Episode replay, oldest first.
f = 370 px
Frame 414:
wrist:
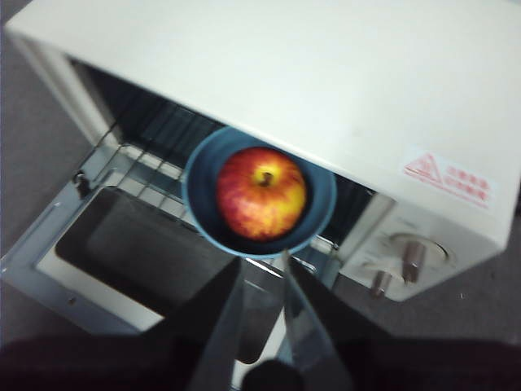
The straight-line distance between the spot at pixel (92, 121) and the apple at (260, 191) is 8 inches.
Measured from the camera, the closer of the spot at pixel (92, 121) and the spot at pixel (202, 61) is the spot at pixel (202, 61).
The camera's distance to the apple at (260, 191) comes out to 11 inches.
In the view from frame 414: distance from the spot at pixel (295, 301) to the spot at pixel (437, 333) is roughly 13 inches
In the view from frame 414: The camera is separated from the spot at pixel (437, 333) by 15 inches.
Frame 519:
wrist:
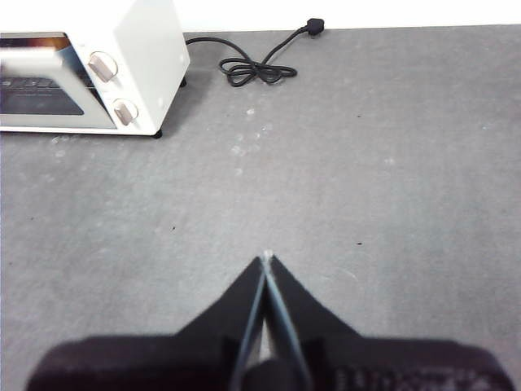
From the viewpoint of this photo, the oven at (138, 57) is 20 inches away.
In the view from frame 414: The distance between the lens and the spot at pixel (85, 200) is 16 inches.
